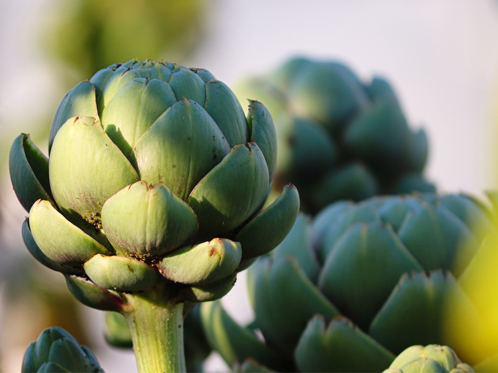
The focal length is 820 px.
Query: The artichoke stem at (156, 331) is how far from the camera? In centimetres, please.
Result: Approx. 31.6 cm
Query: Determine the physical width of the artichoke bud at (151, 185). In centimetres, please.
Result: Approx. 9.1 cm
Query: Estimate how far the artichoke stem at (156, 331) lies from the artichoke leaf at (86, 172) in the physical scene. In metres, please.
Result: Approx. 0.070 m
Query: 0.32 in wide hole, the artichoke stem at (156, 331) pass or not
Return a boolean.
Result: False
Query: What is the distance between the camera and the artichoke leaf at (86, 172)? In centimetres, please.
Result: Approx. 28.8 cm
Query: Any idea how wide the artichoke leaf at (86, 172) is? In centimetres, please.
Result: Approx. 3.0 cm
